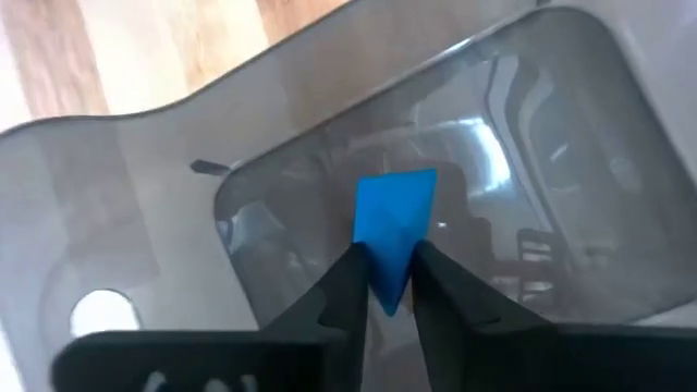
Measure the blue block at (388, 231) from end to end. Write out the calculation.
Real size ≈ 3.7 cm
Endpoints: (377, 299), (398, 172)
Size in the image = √((398 − 377)² + (299 − 172)²) = 129 px
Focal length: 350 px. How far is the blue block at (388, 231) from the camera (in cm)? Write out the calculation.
Depth = focal length × real size ÷ size in the image = 350 × 3.7 ÷ 129 = 10.0 cm
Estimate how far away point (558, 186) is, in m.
0.13
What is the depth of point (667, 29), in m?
0.12
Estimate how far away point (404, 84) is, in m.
0.14
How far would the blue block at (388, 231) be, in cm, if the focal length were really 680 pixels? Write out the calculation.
Depth = focal length × real size ÷ size in the image = 680 × 3.7 ÷ 129 = 19.5 cm
